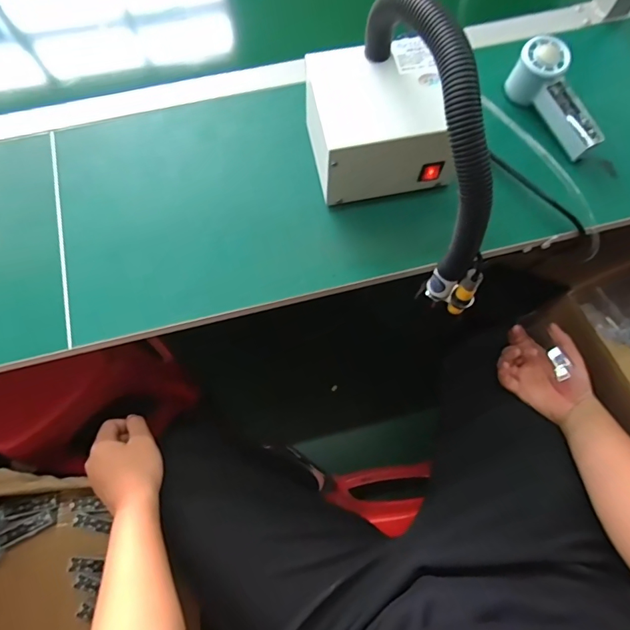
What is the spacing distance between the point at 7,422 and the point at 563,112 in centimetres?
93.6

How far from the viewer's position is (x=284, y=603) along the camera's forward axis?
0.52 m

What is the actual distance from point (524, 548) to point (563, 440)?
0.569ft

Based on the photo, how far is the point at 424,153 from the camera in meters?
0.50

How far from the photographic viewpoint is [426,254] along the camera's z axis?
0.57m

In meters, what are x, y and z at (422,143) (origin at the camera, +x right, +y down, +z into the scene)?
(0.121, -0.192, 0.492)

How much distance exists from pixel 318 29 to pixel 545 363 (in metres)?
1.40

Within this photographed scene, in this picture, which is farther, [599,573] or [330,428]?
[330,428]

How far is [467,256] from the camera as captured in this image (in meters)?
0.43

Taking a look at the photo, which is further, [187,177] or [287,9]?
[287,9]

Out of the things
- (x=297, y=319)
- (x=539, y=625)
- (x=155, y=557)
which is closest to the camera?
(x=539, y=625)

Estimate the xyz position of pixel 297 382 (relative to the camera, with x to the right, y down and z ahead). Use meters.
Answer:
(-0.048, 0.182, 1.182)

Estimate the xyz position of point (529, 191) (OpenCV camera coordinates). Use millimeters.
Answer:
(261, -151, 535)

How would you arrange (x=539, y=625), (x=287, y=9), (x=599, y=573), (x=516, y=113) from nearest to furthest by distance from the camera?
1. (x=539, y=625)
2. (x=599, y=573)
3. (x=516, y=113)
4. (x=287, y=9)

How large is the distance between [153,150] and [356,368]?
2.418 ft

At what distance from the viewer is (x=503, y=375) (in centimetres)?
65.5

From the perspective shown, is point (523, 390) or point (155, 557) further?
point (523, 390)

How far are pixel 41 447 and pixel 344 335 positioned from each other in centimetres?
68.0

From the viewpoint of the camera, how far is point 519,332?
67.5 cm

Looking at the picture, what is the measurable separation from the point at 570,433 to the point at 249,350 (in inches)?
29.97

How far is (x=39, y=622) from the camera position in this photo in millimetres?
886

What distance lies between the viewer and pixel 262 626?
0.51m

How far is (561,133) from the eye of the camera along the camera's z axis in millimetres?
552
